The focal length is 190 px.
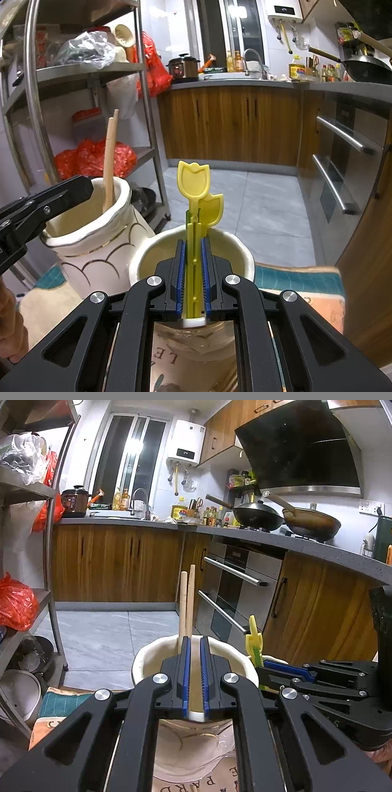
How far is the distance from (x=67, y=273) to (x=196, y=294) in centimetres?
9.6

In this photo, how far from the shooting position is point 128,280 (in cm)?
11.2

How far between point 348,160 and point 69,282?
2.574 feet

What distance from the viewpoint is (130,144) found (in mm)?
1220

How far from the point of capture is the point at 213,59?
5.351ft

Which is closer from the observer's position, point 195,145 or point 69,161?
point 69,161

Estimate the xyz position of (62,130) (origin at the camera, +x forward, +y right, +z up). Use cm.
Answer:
(69.6, -65.2, 32.7)

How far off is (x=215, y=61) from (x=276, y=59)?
68.1cm

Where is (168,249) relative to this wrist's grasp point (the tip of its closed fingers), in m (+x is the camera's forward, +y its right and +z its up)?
(0.012, -0.021, -0.003)

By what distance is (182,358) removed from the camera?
0.138m

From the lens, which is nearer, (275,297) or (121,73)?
(275,297)

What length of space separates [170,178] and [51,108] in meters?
1.141

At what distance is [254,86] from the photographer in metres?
1.173

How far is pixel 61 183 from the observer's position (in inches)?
4.14

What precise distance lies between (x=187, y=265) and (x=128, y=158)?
0.662m

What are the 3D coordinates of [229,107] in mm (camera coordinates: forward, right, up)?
(1330, 265, 696)

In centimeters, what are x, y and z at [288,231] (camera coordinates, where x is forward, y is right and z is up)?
(95.7, 53.2, -20.4)

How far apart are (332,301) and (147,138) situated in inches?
59.58

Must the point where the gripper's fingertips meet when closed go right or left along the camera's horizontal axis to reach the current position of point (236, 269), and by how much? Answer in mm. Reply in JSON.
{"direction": "right", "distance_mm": 28}

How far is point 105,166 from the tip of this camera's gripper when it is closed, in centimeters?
9.8

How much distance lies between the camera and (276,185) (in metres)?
1.371

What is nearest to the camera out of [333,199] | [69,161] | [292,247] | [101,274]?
[101,274]

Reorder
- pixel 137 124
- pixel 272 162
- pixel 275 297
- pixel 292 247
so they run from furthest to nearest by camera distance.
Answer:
1. pixel 272 162
2. pixel 137 124
3. pixel 292 247
4. pixel 275 297

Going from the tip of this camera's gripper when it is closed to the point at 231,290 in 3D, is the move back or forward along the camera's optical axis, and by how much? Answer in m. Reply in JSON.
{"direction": "back", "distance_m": 0.056}

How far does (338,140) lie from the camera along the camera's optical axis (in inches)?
22.57

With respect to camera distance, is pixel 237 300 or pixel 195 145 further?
pixel 195 145

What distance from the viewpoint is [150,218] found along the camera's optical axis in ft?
3.215
